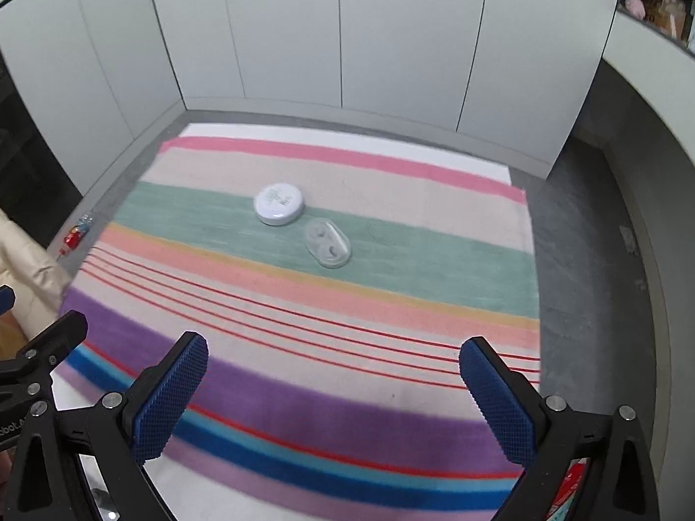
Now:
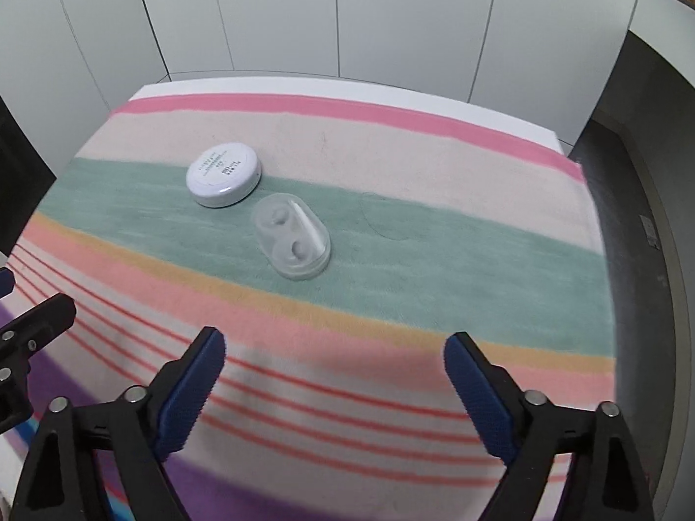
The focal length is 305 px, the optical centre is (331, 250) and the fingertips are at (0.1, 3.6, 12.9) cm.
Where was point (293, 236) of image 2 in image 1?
[329, 243]
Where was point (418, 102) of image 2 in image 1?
[406, 151]
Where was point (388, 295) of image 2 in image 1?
[385, 276]
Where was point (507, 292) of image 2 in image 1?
[457, 276]
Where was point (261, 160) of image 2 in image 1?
[303, 196]
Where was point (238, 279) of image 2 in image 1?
[295, 268]
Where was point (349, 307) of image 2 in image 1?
[363, 283]
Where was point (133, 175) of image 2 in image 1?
[204, 200]
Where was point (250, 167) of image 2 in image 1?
[298, 201]
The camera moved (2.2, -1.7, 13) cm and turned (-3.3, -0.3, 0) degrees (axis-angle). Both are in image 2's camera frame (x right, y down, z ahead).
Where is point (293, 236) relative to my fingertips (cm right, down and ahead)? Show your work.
Same point in image 1: (329, 243)
Lens distortion: small
With the camera's turn undone = (329, 243) rotated by (3.3, 0.3, 0) degrees = (331, 225)
Disparity in x = 331 - 293 = 38 px
Pixels from centre = 331 - 331 = 0 px
Depth = (focal length * move right - pixels from centre * move ahead) / disparity = (305 * 2.2 - 0 * 13) / 38 = (671 - 0) / 38 = 671 / 38 = 17.7 cm
Right of the camera = (x - centre x) * depth / focal length = (293 - 331) * 17.7 / 305 = -2.2 cm
Down from the camera = (y - centre y) * depth / focal length = (236 - 250) * 17.7 / 305 = -0.8 cm
Offset = (right, down, depth) - fingertips = (-2.2, -0.8, 17.7) - (0.1, 3.6, 12.9) = (-2.3, -4.4, 4.8) cm
Between the fingers? no
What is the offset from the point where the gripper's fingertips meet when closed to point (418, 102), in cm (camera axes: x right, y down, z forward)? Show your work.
Same point in image 1: (406, 151)
Lens distortion: too large to triangulate
Estimated depth ≈ 26.5 cm
Right of the camera ≈ 8.6 cm
Down from the camera ≈ -14.6 cm
Offset = (right, down, depth) - fingertips = (8.6, -14.6, 26.5) - (0.1, 3.6, 12.9) = (8.5, -18.2, 13.6) cm
Between the fingers? no
